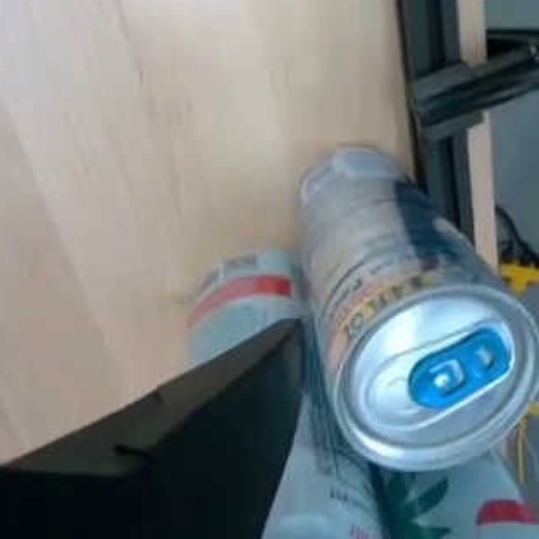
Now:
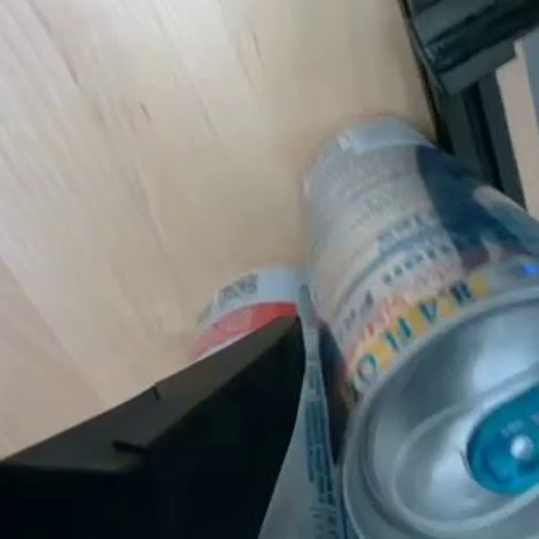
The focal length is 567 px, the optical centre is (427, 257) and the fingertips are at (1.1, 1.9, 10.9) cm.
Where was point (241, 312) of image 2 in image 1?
[242, 281]
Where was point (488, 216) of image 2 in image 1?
[440, 238]
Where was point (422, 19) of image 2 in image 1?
[418, 84]
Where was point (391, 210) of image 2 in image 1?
[375, 227]
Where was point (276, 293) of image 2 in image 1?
[273, 269]
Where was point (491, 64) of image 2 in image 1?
[464, 124]
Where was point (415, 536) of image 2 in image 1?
[373, 434]
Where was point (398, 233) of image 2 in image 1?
[380, 243]
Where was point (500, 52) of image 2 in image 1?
[472, 117]
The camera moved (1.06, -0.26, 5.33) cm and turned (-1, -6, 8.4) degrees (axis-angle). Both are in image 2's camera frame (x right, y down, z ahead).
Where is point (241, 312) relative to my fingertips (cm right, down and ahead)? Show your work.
Match in image 1: (242, 281)
Lens distortion: small
Without the rotation = (242, 281) rotated by (1, 6, -8.4) degrees = (310, 292)
Parallax in x = 310 − 241 = 69 px
Pixels from centre = 310 − 427 = -117 px
Depth = (focal length × move right − pixels from centre × move ahead) ÷ parallax = (567 × 1.06 − (-117) × 5.33) ÷ 69 = (601.02 − (-623.61)) ÷ 69 = 1224.63 ÷ 69 = 17.7 cm
Right of the camera = (x − centre x) × depth ÷ focal length = (241 − 427) × 17.7 ÷ 567 = -5.8 cm
Down from the camera = (y − centre y) × depth ÷ focal length = (312 − 257) × 17.7 ÷ 567 = 1.7 cm
Offset = (right, down, depth) − fingertips = (-5.8, 1.7, 17.7) − (1.1, 1.9, 10.9) = (-6.9, -0.2, 6.8) cm
Between the fingers? no
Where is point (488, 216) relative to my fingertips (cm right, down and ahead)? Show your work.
Match in image 1: (440, 238)
Lens distortion: small
Without the rotation = (440, 238) rotated by (1, 6, -8.4) degrees = (496, 222)
Parallax in x = 496 − 488 = 8 px, too small to triangulate
Depth by eye ≈ 10.3 cm
Right of the camera = (x − centre x) × depth ÷ focal length = (488 − 427) × 10.3 ÷ 567 = 1.1 cm
Down from the camera = (y − centre y) × depth ÷ focal length = (216 − 257) × 10.3 ÷ 567 = -0.7 cm
Offset = (right, down, depth) − fingertips = (1.1, -0.7, 10.3) − (1.1, 1.9, 10.9) = (0.0, -2.6, -0.6) cm
Between the fingers? no
